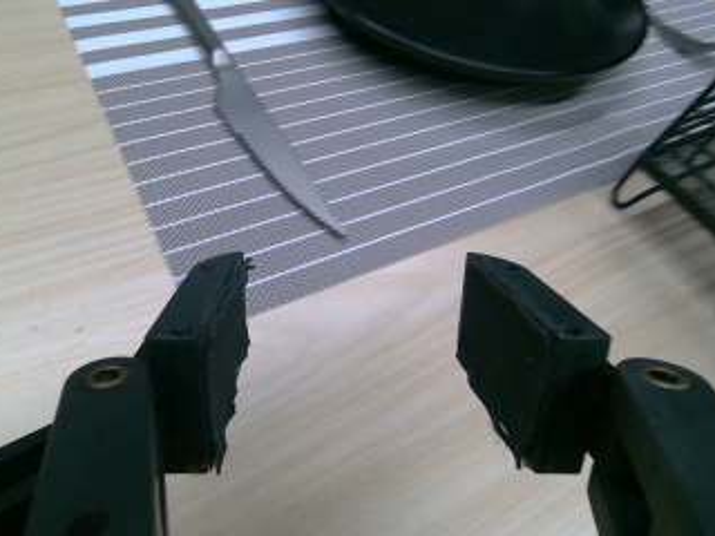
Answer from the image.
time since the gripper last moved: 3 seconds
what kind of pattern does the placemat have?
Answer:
it has white stripes running across a grey woven-looking background.
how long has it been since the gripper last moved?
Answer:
it's been 3 seconds since the gripper last moved.
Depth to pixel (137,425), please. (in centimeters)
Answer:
About 5.8 centimetres.
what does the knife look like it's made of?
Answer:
grey metal
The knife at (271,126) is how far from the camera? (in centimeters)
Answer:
Roughly 23.0 centimetres.
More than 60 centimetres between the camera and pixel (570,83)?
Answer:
no
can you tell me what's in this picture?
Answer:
a robot gripper's two black jaws are over a light wood surface, with a knife and a black dish on a placemat and part of a black wire rack off to the right.
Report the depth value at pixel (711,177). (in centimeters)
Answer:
Close to 26.4 centimetres.
